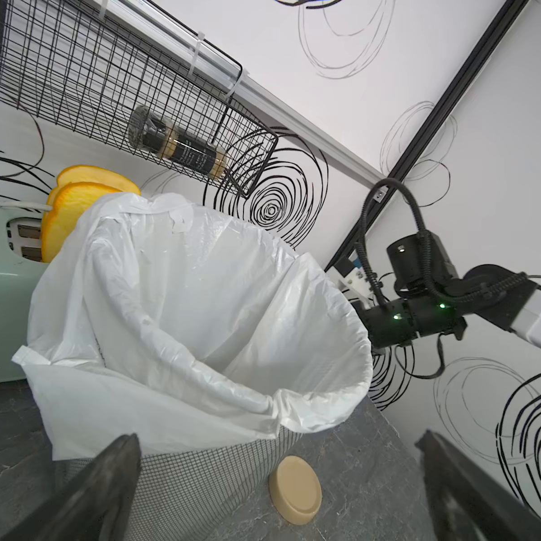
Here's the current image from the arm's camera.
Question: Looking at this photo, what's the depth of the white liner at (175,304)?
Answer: Approx. 361 mm.

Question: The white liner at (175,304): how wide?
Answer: Approx. 288 mm.

